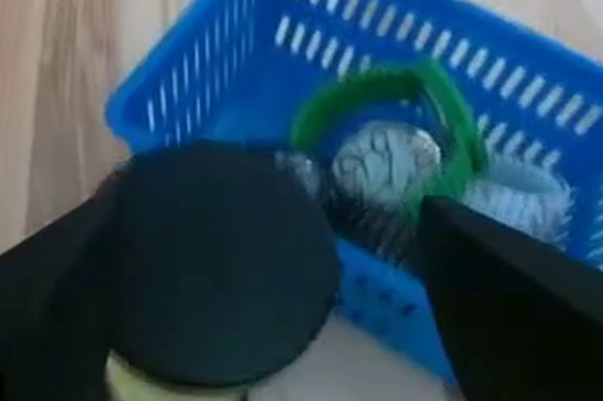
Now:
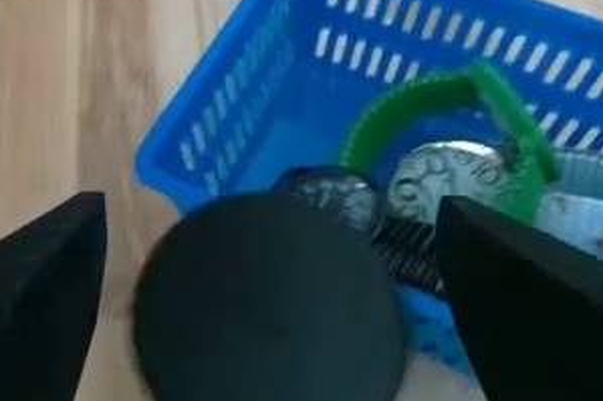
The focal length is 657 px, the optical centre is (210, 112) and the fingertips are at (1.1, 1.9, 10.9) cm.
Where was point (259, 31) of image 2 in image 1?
[227, 8]
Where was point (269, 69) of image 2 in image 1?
[233, 46]
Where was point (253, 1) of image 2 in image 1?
out of view
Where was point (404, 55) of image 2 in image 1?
[357, 48]
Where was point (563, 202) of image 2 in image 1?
[487, 189]
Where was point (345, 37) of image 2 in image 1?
[304, 26]
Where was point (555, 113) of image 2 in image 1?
[488, 116]
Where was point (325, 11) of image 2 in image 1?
out of view
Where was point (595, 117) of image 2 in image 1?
[522, 122]
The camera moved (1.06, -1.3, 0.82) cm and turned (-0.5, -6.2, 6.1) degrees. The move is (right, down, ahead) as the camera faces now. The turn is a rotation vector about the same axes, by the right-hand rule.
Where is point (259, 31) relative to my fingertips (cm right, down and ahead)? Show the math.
Same point in image 1: (227, 8)
Lens distortion: small
Without the rotation = (227, 8) rotated by (0.5, 6.2, -6.1) degrees = (287, -4)
Parallax in y = -4 - 31 = -35 px
Pixels from centre = -4 - 112 = -116 px
Depth = (focal length · move down - pixels from centre · move ahead) / parallax = (657 · (-1.3) - (-116) · 0.82) / (-35) = (-854.1 - (-95.12)) / (-35) = -758.98 / (-35) = 21.7 cm
Right of the camera = (x - centre x) · depth / focal length = (259 - 210) · 21.7 / 657 = 1.6 cm
Down from the camera = (y - centre y) · depth / focal length = (31 - 112) · 21.7 / 657 = -2.7 cm
From the fingertips = (right, down, depth) - fingertips = (1.6, -2.7, 21.7) - (1.1, 1.9, 10.9) = (0.5, -4.6, 10.8) cm
Is that point where the fingertips would close? no
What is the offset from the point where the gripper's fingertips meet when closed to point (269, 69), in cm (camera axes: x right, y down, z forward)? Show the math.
Same point in image 1: (233, 46)
Lens distortion: small
Without the rotation = (233, 46) rotated by (0.5, 6.2, -6.1) degrees = (297, 34)
Parallax in y = 34 - 69 = -35 px
Pixels from centre = 34 - 112 = -78 px
Depth = (focal length · move down - pixels from centre · move ahead) / parallax = (657 · (-1.3) - (-78) · 0.82) / (-35) = (-854.1 - (-63.96)) / (-35) = -790.14 / (-35) = 22.6 cm
Right of the camera = (x - centre x) · depth / focal length = (269 - 210) · 22.6 / 657 = 2.0 cm
Down from the camera = (y - centre y) · depth / focal length = (69 - 112) · 22.6 / 657 = -1.5 cm
From the fingertips = (right, down, depth) - fingertips = (2.0, -1.5, 22.6) - (1.1, 1.9, 10.9) = (0.9, -3.4, 11.7) cm
Is that point where the fingertips would close? no
